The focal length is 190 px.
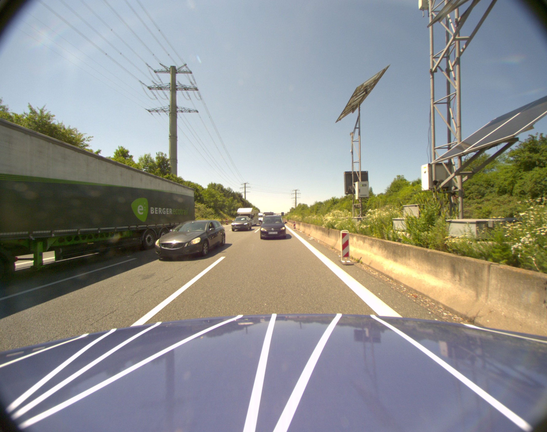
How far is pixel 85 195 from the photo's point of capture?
644 centimetres

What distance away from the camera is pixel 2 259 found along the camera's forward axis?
462cm

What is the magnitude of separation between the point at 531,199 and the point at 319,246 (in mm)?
26117

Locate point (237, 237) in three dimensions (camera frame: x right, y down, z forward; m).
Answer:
(-3.04, 1.57, 15.88)

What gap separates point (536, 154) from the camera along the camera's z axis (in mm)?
21441

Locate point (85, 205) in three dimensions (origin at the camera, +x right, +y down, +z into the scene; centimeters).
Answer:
(-629, -43, 639)

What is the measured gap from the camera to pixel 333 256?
753 centimetres

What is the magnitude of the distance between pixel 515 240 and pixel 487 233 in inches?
13.4

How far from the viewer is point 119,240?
8560mm

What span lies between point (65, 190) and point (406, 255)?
938 cm

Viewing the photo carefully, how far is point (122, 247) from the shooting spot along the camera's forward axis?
7.95 m

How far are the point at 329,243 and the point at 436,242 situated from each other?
19.6 feet

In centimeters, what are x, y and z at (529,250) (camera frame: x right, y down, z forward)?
(298, 38, 224)

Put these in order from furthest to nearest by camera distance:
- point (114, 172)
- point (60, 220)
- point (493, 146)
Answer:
point (114, 172), point (60, 220), point (493, 146)

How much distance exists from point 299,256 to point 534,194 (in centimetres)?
2835

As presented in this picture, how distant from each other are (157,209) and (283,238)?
7.77m

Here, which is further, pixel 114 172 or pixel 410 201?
pixel 410 201

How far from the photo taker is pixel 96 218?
6.81 metres

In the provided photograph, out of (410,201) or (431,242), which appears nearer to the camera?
(431,242)

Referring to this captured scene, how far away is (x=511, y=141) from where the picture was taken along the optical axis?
8.79 ft

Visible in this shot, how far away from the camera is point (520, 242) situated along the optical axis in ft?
8.85

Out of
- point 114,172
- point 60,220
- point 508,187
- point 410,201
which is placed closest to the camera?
point 60,220

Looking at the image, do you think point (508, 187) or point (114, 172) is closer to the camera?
point (114, 172)
